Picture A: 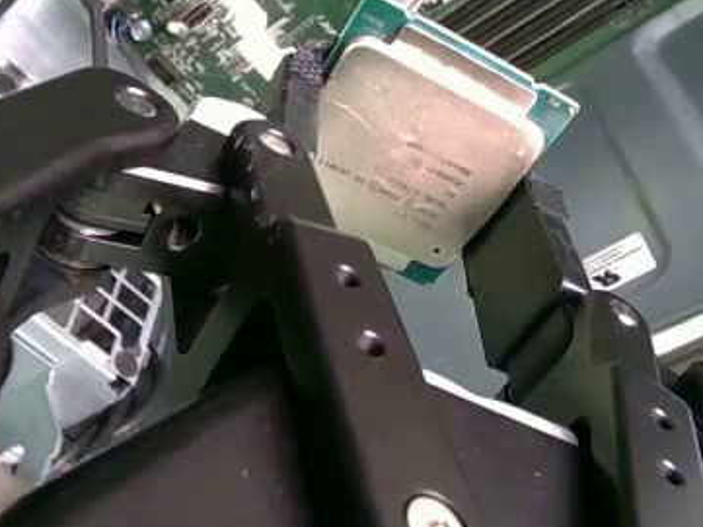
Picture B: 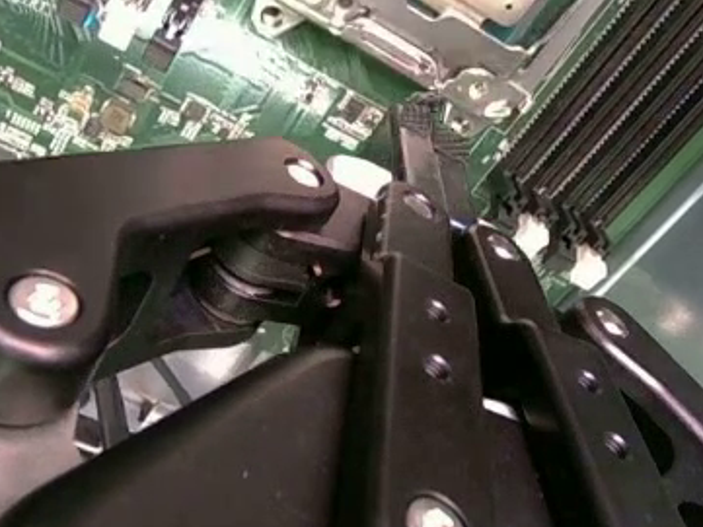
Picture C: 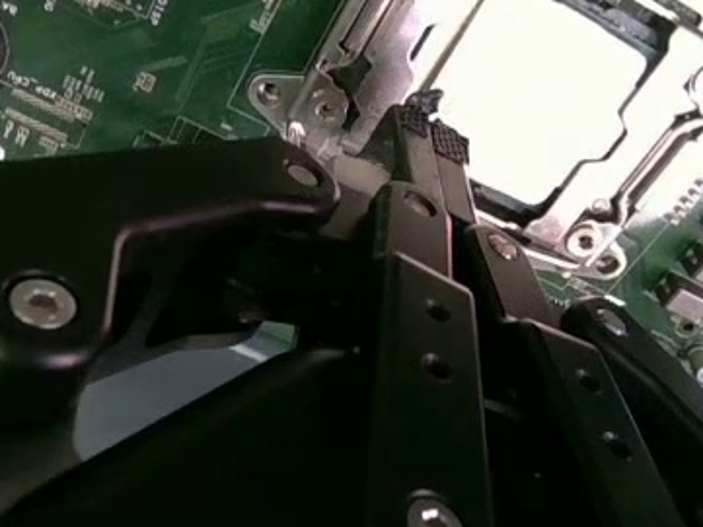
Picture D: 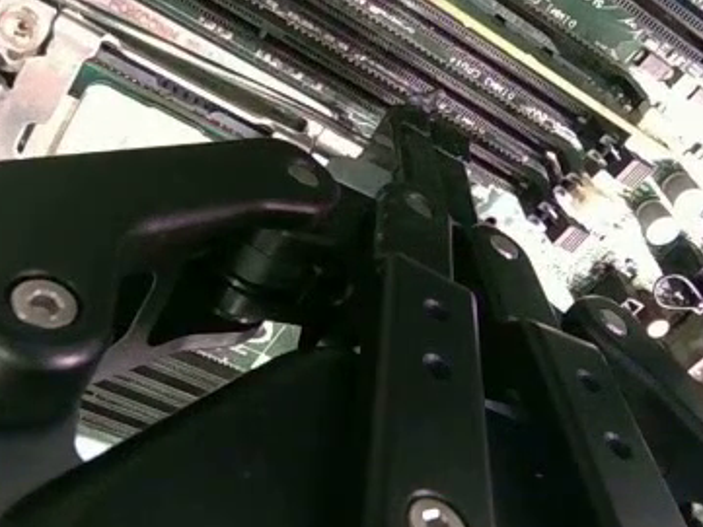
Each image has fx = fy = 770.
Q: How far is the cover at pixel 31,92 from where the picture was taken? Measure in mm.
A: 156
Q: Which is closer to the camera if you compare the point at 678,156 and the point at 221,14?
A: point at 221,14
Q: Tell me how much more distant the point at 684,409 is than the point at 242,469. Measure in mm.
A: 33
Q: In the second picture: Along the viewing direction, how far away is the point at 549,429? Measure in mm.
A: 91
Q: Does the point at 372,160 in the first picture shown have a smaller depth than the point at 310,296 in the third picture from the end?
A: Nope
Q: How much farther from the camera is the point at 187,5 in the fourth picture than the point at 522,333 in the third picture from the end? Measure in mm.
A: 45
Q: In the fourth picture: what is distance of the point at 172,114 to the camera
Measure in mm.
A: 162
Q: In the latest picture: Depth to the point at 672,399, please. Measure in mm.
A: 107
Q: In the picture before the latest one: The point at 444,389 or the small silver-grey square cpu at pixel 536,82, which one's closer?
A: point at 444,389
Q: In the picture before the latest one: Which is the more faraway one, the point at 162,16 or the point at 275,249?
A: point at 162,16
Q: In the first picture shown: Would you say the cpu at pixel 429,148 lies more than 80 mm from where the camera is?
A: Yep
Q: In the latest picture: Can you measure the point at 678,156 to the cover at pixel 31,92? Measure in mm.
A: 146
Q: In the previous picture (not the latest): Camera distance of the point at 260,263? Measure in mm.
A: 110
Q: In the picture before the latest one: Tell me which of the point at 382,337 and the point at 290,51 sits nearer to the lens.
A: point at 382,337
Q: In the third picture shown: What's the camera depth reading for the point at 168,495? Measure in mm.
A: 69
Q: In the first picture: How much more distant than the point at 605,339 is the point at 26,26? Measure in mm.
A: 188
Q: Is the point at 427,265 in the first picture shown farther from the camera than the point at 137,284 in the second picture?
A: Yep
